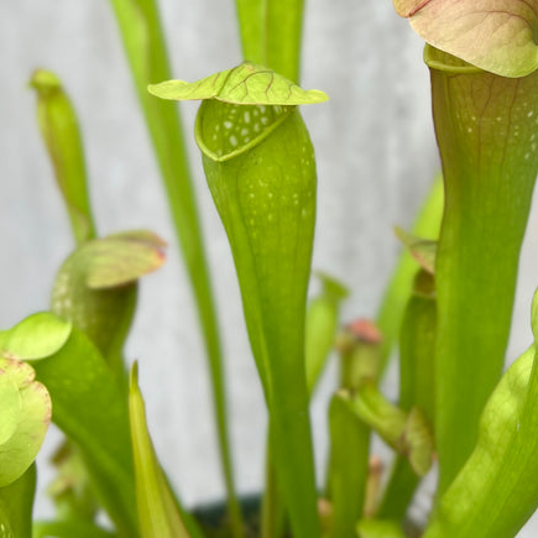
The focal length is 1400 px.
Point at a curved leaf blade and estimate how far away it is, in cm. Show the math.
Location: (240, 88)
Opposite edges: (149, 85), (327, 94)
Apparent size = √((327 - 149)² + (94 - 85)²) = 178 px
Real size ≈ 3.7 cm
Depth = focal length · real size / apparent size = 1400 · 3.7 / 178 = 29.1 cm
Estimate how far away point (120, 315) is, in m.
0.38
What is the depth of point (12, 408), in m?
0.29
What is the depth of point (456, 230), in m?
0.32
